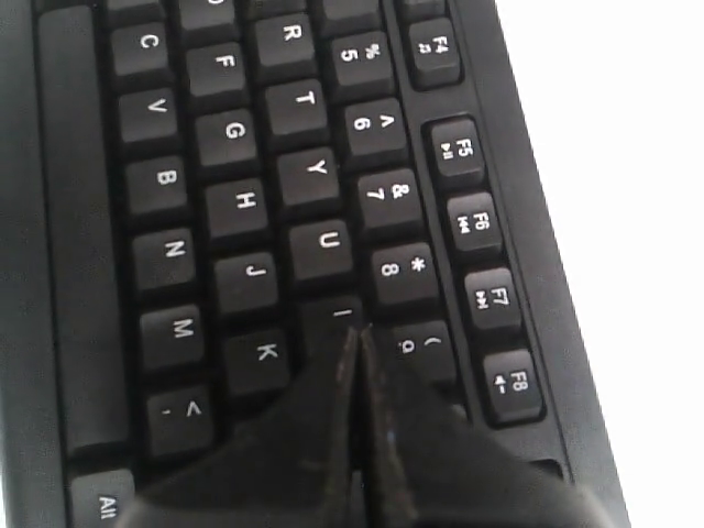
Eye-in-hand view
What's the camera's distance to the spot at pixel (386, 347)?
104 millimetres
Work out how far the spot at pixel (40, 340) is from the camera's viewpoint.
132 millimetres
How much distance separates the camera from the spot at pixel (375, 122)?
138 millimetres
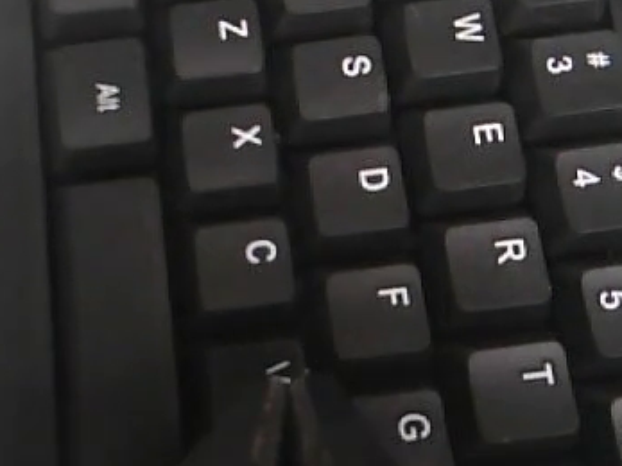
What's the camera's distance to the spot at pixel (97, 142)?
139 millimetres
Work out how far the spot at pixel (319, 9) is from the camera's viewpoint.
146 millimetres
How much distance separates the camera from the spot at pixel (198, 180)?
137 millimetres
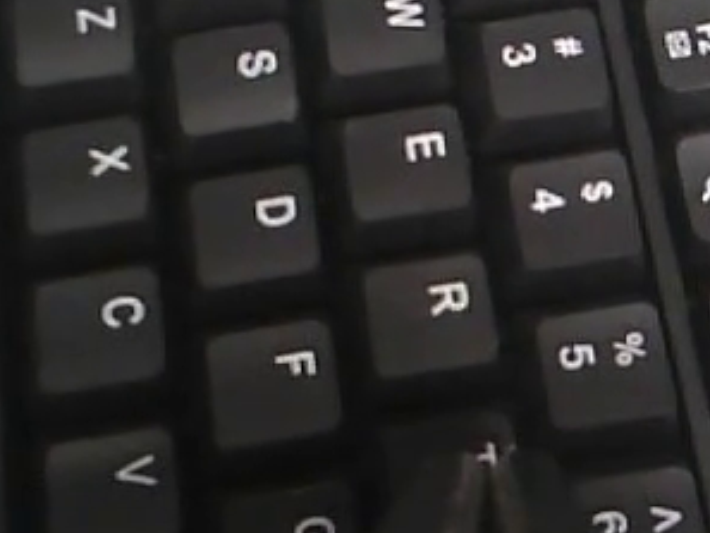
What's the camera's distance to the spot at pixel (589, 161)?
139 millimetres
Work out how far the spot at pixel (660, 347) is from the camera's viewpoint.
132 millimetres
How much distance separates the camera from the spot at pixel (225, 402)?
137 millimetres
